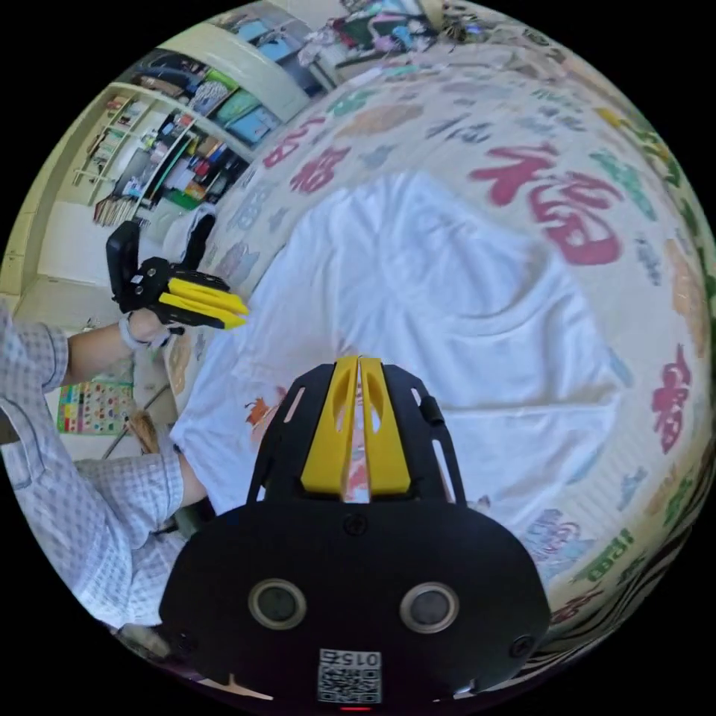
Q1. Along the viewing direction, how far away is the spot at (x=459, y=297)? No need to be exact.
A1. About 17 cm from the camera.

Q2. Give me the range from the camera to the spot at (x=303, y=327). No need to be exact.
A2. 24 cm or so.

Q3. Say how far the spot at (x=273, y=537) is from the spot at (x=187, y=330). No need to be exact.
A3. About 60 cm apart.

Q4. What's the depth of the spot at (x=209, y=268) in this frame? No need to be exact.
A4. The spot at (x=209, y=268) sits about 41 cm away.

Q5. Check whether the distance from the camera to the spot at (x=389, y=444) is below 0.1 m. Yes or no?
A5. yes

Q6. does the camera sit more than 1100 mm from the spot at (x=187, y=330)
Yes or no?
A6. no

